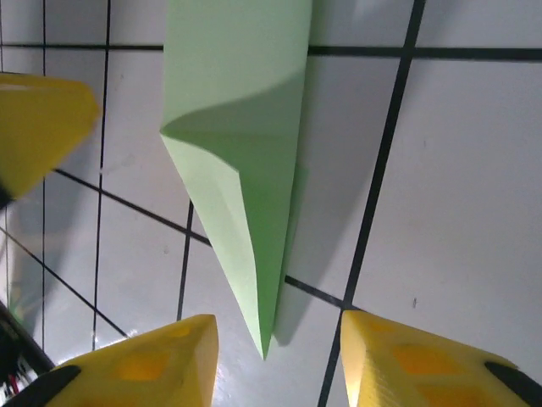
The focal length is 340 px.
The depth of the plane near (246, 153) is 0.160 m.
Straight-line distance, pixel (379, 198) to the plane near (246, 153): 0.066 m.
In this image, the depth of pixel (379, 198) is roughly 0.128 m.
